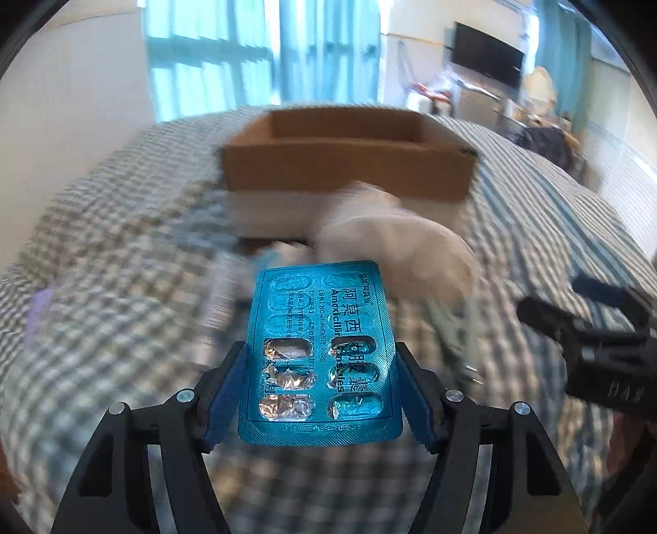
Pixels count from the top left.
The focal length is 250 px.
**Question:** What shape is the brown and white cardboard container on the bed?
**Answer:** It is a rectangular box.

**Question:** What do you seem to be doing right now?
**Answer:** You seem to be holding up a blister pack of capsules between your gripper's fingers, above a bed.

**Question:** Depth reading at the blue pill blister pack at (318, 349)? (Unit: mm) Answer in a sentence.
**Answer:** I'd say 109 millimeters.

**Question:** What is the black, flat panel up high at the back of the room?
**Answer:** A television or monitor screen

